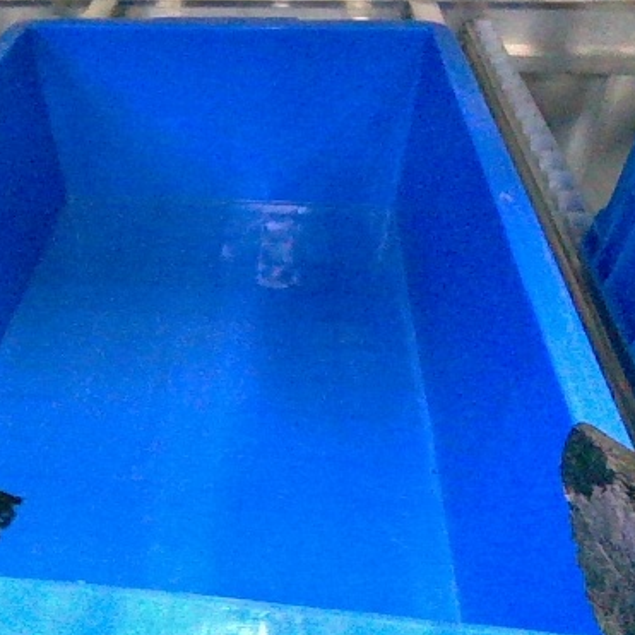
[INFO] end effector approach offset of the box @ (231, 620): 4 centimetres.
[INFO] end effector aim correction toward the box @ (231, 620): 0 centimetres to the left, 11 centimetres down.
